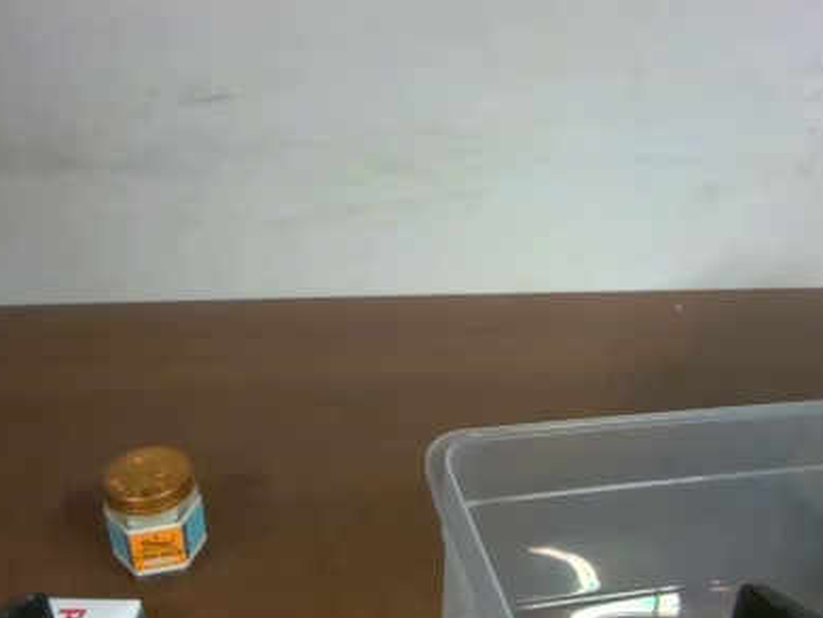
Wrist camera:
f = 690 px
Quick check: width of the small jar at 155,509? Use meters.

I'd say 0.041 meters.

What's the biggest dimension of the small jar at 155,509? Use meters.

Around 0.058 meters, longest side.

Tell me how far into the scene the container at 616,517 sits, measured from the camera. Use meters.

0.296 meters from the camera.

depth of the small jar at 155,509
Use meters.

About 0.305 meters.

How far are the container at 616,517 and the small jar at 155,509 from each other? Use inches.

They're about 8.0 inches apart.

